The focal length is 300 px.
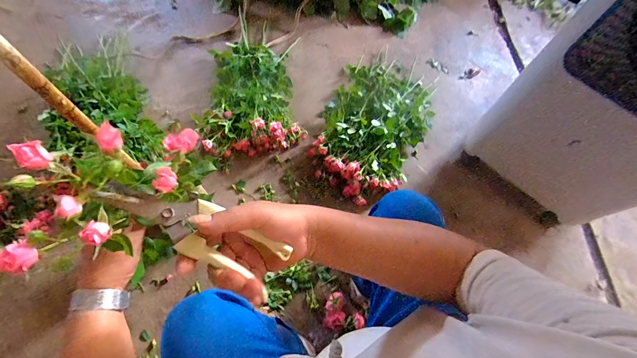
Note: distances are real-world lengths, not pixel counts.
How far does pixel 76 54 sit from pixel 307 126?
3.143 ft

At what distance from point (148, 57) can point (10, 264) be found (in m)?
1.202

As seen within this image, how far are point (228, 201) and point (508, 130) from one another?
0.896m

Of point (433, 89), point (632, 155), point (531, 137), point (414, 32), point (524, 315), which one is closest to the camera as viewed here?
point (524, 315)

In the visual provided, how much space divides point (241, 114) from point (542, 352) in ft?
3.242

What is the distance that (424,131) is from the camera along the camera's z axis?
1.125m

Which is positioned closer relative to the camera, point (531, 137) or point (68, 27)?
point (531, 137)

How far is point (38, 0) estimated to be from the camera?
1315 millimetres

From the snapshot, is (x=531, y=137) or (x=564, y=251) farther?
(x=564, y=251)

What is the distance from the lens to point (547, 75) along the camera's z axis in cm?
65.0

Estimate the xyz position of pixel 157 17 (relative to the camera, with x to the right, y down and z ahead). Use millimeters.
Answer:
(-708, -708, 1338)

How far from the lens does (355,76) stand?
120.4 centimetres

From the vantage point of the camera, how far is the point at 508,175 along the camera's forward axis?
978 millimetres

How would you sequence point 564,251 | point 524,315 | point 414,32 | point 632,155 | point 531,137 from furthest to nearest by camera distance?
point 414,32 → point 564,251 → point 531,137 → point 632,155 → point 524,315

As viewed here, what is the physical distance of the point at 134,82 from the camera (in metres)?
1.102

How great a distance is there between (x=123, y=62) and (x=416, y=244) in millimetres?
1305

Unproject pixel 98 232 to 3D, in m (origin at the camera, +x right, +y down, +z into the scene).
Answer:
(-0.170, 0.041, 0.235)

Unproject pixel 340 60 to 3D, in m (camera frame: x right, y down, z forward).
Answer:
(0.089, -0.485, 1.247)

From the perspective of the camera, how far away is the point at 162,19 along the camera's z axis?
1335 millimetres

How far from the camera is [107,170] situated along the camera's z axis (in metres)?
0.265

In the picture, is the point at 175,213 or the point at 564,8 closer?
the point at 175,213

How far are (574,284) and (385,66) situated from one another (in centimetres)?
99.6

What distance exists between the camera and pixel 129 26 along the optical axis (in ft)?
4.137
